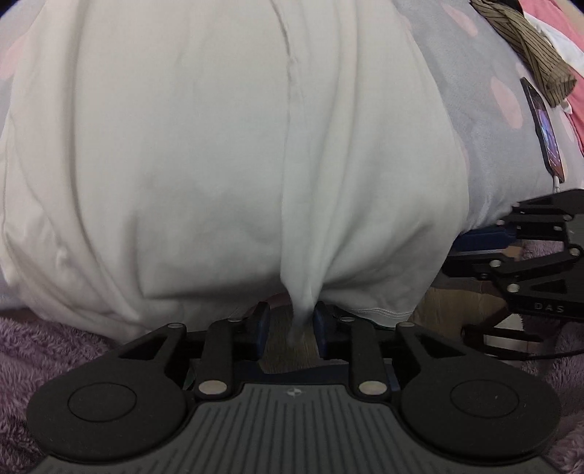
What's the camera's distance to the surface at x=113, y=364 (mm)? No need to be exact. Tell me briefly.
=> The depth is 60 millimeters.
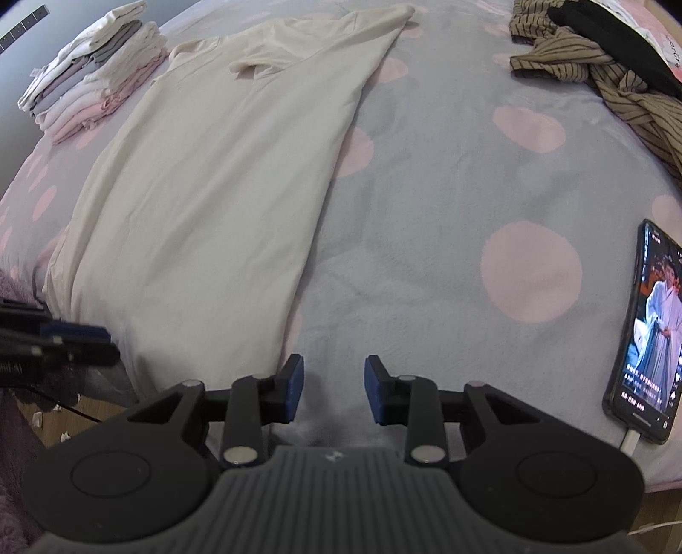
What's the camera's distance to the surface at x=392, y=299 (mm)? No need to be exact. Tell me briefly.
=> The depth is 187 millimeters.
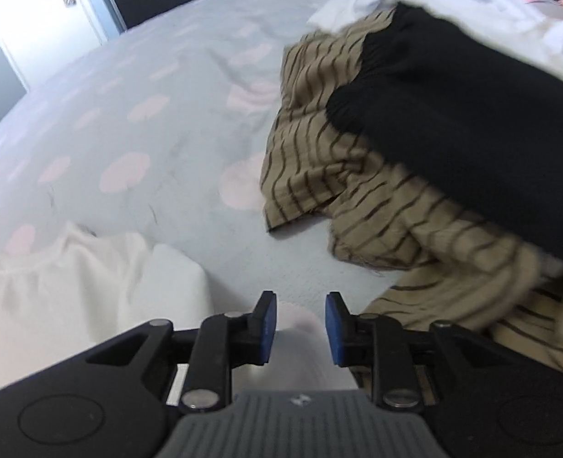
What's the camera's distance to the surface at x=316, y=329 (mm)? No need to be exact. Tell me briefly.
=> The depth is 187 millimeters.
